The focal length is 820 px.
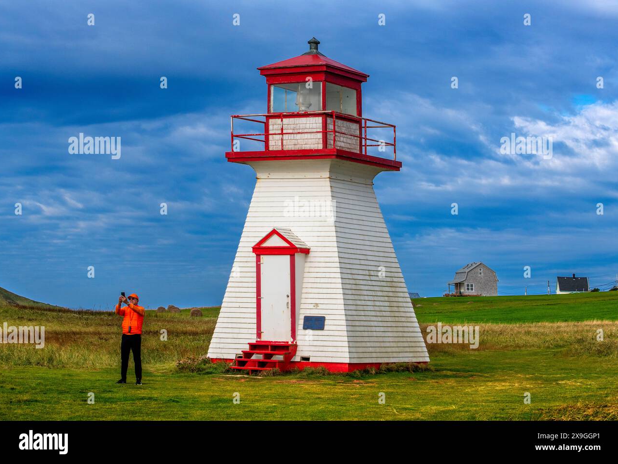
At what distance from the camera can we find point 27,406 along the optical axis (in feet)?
48.3

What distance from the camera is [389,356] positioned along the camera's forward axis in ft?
80.0

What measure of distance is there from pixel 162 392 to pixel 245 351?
6373 millimetres

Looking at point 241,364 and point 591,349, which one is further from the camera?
point 591,349

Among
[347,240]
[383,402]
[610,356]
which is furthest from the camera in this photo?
[610,356]

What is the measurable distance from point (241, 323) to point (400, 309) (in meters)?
4.99

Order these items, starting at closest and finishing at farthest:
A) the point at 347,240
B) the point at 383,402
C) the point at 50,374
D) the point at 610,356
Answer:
the point at 383,402 → the point at 50,374 → the point at 347,240 → the point at 610,356

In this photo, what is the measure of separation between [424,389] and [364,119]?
30.6 feet

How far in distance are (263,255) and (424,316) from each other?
4082cm

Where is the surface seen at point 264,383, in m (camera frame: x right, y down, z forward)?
(-1.12, 3.82, 20.55)

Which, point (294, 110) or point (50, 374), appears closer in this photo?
point (50, 374)

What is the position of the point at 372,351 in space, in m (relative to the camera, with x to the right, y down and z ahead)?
(1.87, 3.47, 23.80)

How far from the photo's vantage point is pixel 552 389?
19.4 meters

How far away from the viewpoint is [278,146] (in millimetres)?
25016

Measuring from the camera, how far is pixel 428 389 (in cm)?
1978

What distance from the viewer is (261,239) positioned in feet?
80.6

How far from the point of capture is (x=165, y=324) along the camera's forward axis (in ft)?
150

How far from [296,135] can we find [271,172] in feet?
4.50

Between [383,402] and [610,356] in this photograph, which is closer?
[383,402]

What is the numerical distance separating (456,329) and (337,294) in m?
20.0

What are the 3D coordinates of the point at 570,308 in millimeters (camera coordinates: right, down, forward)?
(19800, 5785, 61795)

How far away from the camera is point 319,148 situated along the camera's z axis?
24.4m
